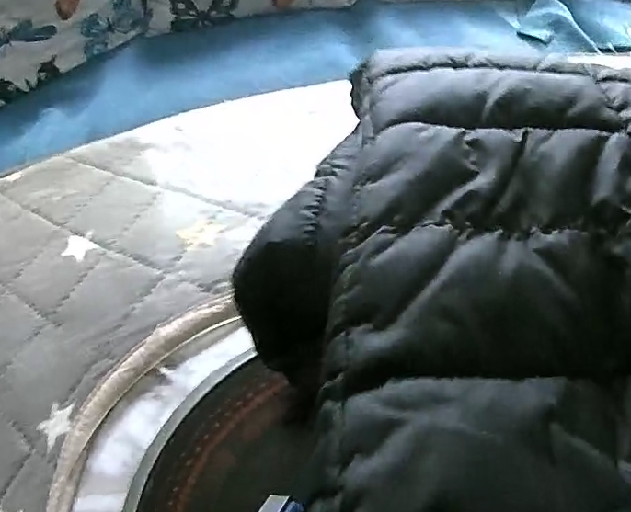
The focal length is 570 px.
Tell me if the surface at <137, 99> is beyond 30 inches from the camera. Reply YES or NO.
YES
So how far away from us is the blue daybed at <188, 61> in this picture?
approximately 51.6 inches
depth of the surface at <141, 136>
approximately 17.5 inches
